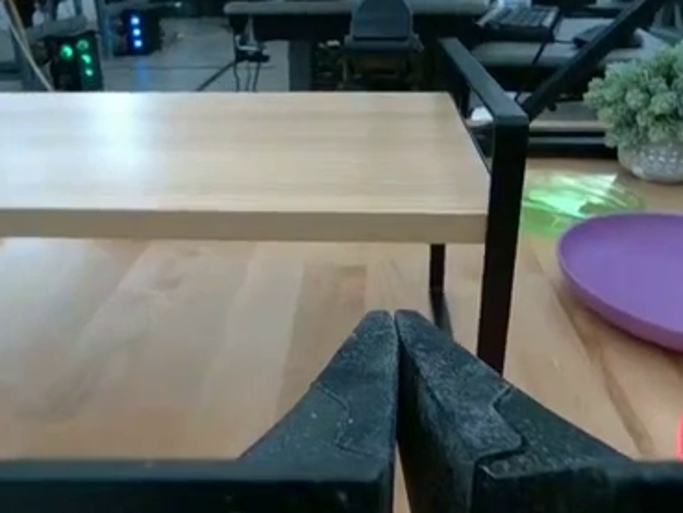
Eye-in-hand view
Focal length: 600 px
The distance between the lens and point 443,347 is 3.5in.
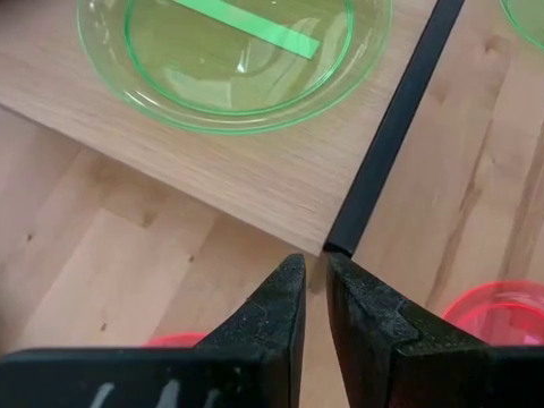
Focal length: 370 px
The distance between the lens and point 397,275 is 11.6in.
